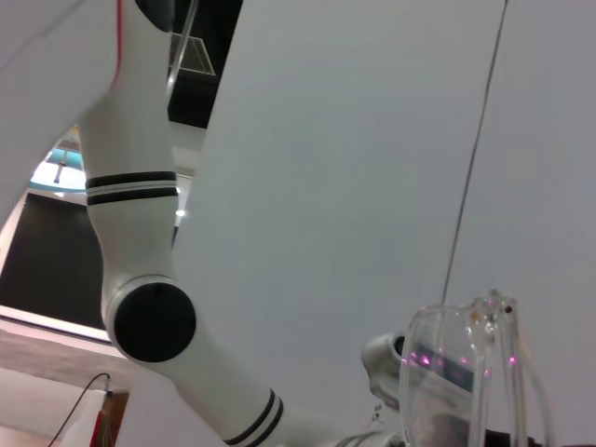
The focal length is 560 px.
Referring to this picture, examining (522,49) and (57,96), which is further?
(522,49)

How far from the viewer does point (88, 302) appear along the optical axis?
18.100 feet

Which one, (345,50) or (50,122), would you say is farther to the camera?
(345,50)

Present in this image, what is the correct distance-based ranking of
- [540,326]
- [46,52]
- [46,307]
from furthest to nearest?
[46,307]
[540,326]
[46,52]

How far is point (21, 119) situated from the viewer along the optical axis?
302mm

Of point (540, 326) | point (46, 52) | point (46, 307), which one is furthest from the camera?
point (46, 307)

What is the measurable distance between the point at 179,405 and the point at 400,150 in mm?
461

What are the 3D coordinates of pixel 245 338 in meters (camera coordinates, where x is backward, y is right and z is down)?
(-0.764, -0.080, 0.154)

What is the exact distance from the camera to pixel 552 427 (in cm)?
71.3

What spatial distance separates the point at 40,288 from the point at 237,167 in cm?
542.3

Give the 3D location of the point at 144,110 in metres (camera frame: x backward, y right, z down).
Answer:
(-0.430, -0.121, -0.087)

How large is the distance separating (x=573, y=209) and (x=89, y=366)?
18.403ft

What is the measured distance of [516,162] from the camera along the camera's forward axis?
780 millimetres

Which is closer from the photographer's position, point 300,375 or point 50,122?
point 50,122

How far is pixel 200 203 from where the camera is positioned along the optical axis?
805mm

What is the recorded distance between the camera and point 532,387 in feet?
2.387

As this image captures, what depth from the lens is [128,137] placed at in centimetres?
42.2

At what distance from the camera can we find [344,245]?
30.55 inches

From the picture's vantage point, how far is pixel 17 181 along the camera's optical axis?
12.22 inches

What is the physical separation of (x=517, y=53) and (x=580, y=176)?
197 mm

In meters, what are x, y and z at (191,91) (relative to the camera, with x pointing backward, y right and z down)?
(-3.322, -0.662, -0.783)

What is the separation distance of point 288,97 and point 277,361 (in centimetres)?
37.8

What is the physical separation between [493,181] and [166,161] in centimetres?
49.7
